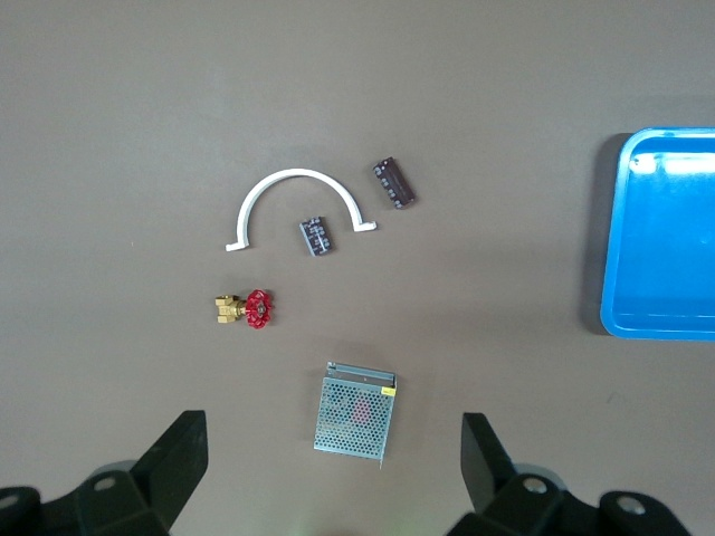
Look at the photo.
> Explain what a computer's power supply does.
It converts mains AC electricity into the low-voltage DC that the computer's components need.
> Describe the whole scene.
Several small parts lie spread out on a plain grey surface, including a curved white handle, two dark cylinders, a valve and a perforated metal box. A shiny tray is partly in view at the right edge. Two black gripper fingers reach in from the bottom.
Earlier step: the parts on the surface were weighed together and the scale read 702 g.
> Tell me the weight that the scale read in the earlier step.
The scale read 702 g.
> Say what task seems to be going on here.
Picking up scattered parts, perhaps to sort them
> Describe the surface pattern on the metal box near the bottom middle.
Its face is covered with rows of small round holes.
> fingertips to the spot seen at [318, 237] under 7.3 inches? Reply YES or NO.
NO
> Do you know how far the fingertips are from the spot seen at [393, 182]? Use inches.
Roughly 16.6 inches
